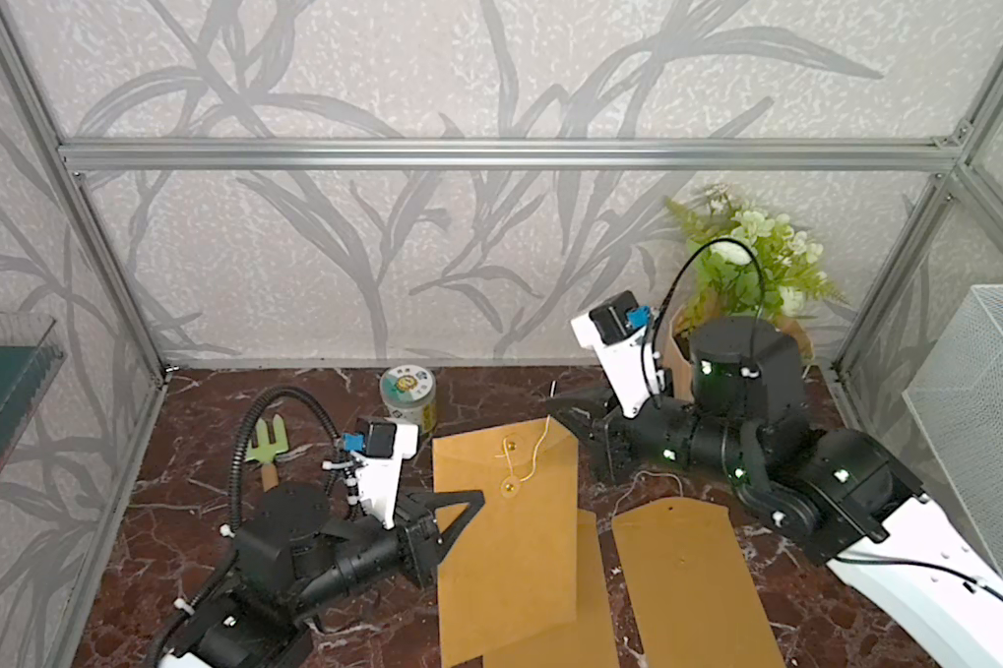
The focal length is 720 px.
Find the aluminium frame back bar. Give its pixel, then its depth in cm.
(877, 154), 95.5 cm
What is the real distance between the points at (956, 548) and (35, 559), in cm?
100.6
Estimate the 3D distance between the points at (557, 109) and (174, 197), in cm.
54.5
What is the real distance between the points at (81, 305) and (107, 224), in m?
0.12
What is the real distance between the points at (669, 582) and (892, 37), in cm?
72.8
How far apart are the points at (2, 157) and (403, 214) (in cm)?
50.2
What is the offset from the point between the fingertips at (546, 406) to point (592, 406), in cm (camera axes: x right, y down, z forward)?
3.0, 0.2, -7.0
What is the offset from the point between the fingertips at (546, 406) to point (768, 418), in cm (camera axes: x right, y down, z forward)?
12.8, 1.3, -18.3
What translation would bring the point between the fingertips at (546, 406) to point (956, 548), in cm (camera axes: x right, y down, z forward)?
23.2, 9.4, -21.5
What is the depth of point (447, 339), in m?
1.23
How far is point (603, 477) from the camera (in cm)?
58.6
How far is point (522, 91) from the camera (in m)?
0.92
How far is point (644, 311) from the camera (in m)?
0.54
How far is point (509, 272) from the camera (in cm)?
113.3
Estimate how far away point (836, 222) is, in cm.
107.0
